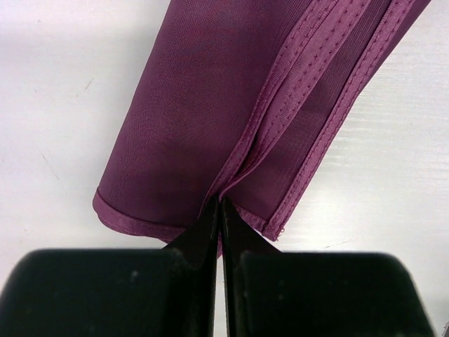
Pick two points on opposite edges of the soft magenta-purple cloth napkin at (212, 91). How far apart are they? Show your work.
Real size ≈ 9.5 cm
Endpoints: (145, 65), (332, 139)
Size in pixels = sqrt((332 - 145)^2 + (139 - 65)^2) = 201 px
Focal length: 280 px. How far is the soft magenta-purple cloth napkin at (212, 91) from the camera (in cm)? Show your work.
Distance from the camera = focal length * real size / size in pixels = 280 * 9.5 / 201 = 13.2 cm
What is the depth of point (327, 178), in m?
0.148
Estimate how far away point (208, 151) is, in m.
0.138
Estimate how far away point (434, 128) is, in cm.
13.6
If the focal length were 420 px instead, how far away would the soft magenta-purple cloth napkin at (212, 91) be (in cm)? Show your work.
Distance from the camera = focal length * real size / size in pixels = 420 * 9.5 / 201 = 19.9 cm
